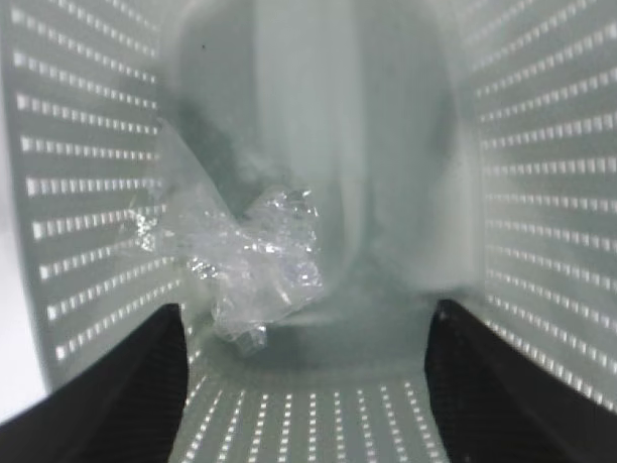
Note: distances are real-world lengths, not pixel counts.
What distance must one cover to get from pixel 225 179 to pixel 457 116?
0.100 metres

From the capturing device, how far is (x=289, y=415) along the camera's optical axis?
0.206 metres

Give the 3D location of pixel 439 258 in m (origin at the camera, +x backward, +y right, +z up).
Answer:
(-0.211, 0.055, -0.012)

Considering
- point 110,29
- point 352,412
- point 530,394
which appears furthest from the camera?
point 352,412

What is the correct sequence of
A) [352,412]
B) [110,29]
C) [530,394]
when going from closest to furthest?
1. [530,394]
2. [110,29]
3. [352,412]

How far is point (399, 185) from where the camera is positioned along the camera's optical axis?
0.691 feet

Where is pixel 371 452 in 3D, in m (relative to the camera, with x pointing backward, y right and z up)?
(-0.181, 0.023, -0.079)

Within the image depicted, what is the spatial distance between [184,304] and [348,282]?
0.071 meters

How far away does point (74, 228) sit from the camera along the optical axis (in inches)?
6.18

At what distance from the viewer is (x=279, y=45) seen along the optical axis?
20.7 centimetres

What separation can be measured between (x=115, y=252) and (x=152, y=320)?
8.0 cm

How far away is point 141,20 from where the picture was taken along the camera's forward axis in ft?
0.621

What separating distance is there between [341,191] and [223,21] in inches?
3.42

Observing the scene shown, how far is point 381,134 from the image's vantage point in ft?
0.685

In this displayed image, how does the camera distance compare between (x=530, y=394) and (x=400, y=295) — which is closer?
(x=530, y=394)

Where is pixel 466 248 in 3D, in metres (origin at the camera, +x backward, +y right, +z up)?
(-0.207, 0.066, -0.007)

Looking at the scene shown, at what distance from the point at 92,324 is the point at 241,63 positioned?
11.9 cm

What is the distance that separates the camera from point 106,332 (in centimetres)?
16.5

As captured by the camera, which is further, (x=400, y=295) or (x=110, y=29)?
(x=400, y=295)

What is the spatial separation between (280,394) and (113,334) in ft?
0.268

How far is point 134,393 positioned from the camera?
88 mm

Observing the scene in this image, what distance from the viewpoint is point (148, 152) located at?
20.3cm
